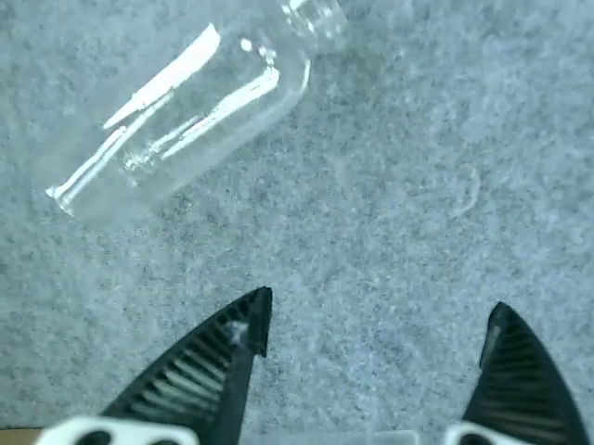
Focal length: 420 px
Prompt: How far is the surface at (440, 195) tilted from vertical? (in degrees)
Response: 90°.

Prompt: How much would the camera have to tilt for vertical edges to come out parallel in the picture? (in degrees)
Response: 69°.

